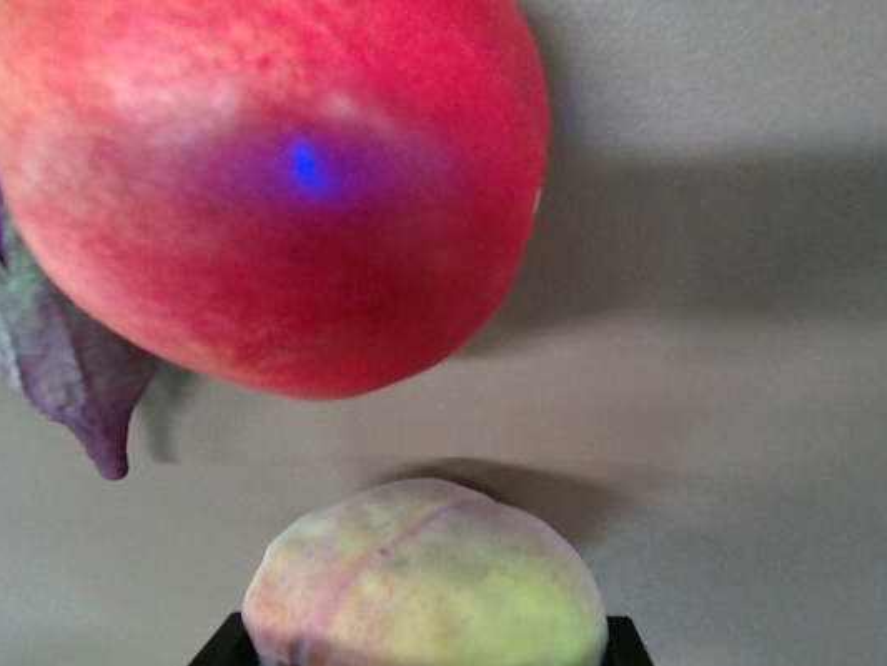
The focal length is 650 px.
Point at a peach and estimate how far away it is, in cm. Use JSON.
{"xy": [428, 625], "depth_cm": 11.8}
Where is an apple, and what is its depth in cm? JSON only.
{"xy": [283, 190], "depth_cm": 7.2}
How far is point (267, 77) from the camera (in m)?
0.07
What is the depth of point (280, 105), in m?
0.07
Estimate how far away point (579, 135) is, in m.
0.12
